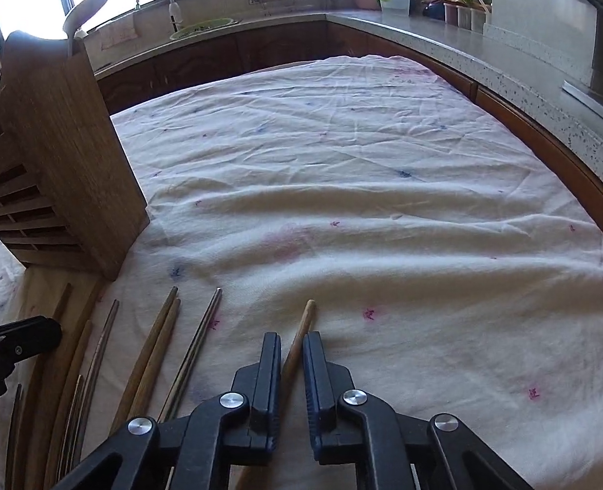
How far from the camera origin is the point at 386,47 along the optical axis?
0.537 meters

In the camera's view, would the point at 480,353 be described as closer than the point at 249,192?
Yes

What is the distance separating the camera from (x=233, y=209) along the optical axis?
0.195 m

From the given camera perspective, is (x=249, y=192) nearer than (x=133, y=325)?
No

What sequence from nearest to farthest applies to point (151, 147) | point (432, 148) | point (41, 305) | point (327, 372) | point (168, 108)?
point (327, 372), point (41, 305), point (432, 148), point (151, 147), point (168, 108)

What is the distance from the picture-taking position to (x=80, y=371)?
0.398 ft

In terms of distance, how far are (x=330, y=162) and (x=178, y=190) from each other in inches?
4.74

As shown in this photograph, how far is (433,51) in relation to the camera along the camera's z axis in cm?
36.5

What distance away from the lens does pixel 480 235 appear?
155 mm

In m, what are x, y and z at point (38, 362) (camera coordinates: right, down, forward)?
(-0.164, 0.071, 0.122)

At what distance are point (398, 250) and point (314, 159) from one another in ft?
0.348

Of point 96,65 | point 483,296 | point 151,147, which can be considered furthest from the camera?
point 96,65

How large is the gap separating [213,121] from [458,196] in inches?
10.31

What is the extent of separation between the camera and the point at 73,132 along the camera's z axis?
120 millimetres

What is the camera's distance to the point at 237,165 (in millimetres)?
231

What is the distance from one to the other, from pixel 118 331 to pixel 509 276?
21.6cm

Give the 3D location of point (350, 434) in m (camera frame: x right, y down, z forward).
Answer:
(0.014, 0.051, 0.068)

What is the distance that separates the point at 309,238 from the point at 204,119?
0.239 metres

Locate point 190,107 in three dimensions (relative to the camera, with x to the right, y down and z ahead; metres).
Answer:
(-0.147, -0.187, 0.356)

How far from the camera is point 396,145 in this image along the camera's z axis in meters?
0.231

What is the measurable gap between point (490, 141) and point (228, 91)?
33.6cm

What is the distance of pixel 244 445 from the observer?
0.064 meters

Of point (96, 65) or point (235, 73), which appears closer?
point (235, 73)
